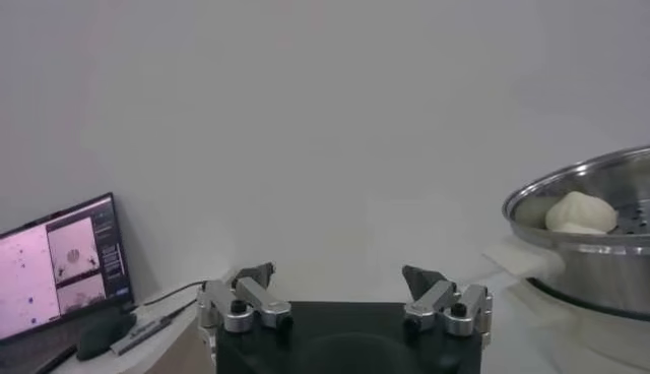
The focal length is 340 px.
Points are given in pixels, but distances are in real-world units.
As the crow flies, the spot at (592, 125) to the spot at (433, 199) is 12.7 in.
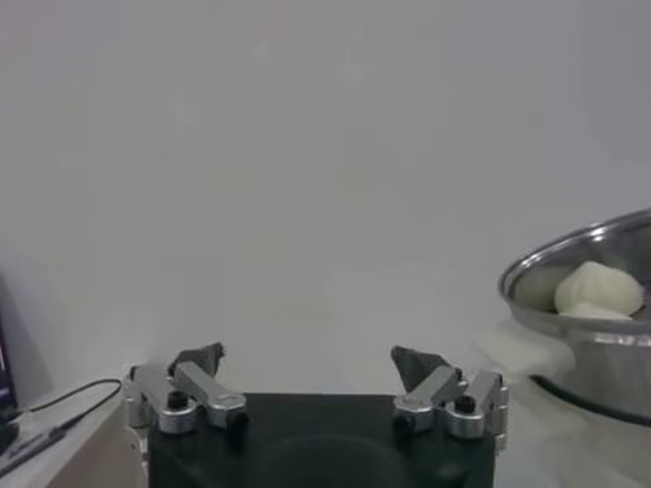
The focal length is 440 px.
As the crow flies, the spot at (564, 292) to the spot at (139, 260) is 23.4 in.
